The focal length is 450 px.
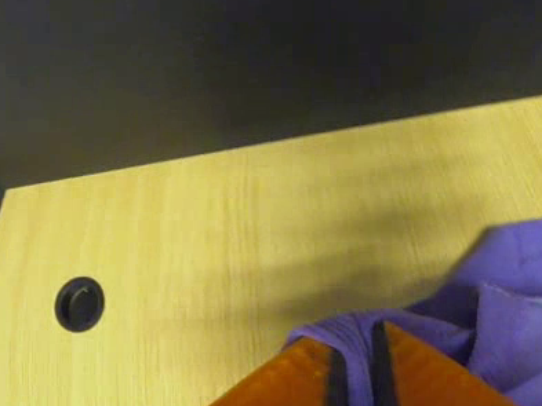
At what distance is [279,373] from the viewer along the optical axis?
117mm

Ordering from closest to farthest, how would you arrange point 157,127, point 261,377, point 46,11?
point 261,377 → point 46,11 → point 157,127

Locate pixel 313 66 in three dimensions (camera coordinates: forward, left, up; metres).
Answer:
(0.283, -0.027, 0.104)

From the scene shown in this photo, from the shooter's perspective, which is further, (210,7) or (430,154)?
(430,154)

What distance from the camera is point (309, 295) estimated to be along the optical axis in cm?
33.3

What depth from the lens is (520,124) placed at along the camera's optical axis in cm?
34.7

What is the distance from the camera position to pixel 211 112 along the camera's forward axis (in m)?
0.34

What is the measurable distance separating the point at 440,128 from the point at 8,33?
0.35 meters

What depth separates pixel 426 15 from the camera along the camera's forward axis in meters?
0.23

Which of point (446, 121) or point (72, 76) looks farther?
point (446, 121)

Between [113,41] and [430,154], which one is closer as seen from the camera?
[113,41]

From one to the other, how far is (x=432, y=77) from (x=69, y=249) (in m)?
0.39

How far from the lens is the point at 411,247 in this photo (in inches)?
12.86

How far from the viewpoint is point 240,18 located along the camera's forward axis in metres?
0.23

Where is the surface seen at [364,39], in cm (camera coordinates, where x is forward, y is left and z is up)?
(25.3, -5.6, 11.6)

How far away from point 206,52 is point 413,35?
0.435ft

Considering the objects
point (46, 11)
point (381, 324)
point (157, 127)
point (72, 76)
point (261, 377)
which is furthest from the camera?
point (157, 127)

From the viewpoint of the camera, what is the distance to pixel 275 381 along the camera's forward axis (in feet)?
0.37

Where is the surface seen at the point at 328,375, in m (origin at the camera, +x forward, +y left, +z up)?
(0.114, -0.014, -0.055)

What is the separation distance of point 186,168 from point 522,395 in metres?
0.36

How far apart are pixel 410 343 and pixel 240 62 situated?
0.726ft

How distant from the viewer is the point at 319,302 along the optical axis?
32.7 cm

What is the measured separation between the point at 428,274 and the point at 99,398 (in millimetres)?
302
